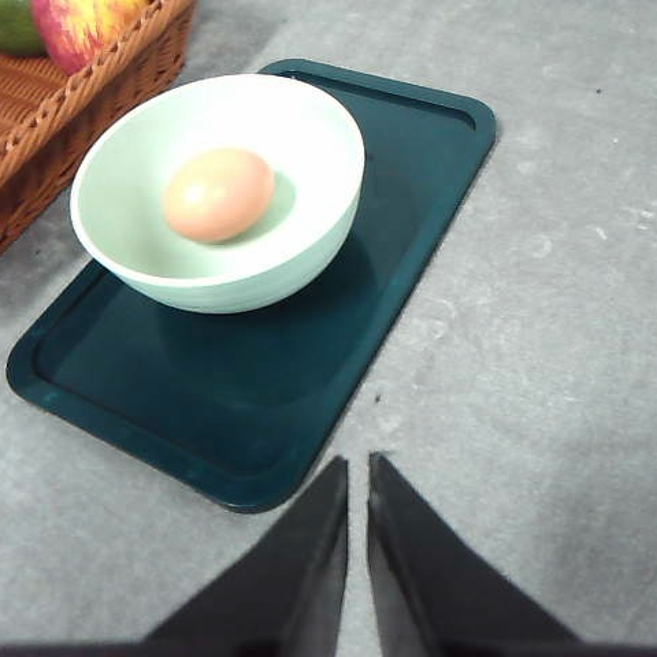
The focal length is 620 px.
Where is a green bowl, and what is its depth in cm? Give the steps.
Pixel: (236, 281)
Edges: (71, 193), (359, 193)
Apparent size = 359 - 71 = 288 px
Actual size ≈ 12.7 cm
Distance = focal length · actual size / apparent size = 620 · 12.7 / 288 = 27.3 cm
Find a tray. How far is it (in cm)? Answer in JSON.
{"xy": [249, 371], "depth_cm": 29.0}
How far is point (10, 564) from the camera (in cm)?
25.7
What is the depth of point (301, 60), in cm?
40.8
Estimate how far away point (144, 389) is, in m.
0.291
